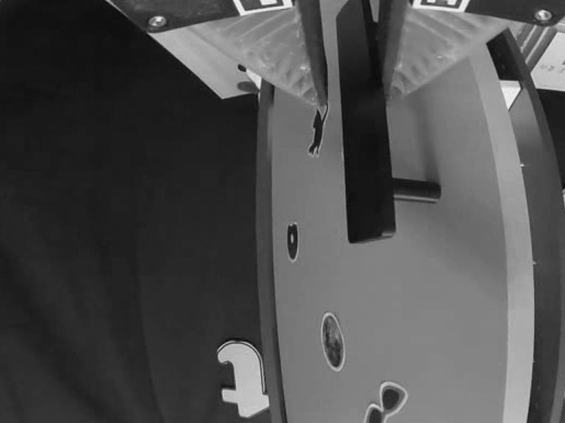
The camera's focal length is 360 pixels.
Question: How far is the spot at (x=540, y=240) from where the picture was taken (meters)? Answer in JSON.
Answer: {"result_m": 0.334}

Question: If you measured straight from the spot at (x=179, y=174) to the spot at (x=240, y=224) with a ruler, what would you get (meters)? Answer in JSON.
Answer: {"result_m": 0.292}

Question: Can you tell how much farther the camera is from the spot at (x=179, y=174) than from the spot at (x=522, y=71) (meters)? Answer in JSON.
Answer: {"result_m": 0.801}

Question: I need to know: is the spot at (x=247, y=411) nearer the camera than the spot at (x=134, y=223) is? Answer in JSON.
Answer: {"result": true}

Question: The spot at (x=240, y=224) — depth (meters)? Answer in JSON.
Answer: {"result_m": 1.075}

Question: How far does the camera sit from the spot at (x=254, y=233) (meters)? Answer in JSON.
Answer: {"result_m": 1.061}

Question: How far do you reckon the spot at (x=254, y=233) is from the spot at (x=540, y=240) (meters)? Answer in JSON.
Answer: {"result_m": 0.820}

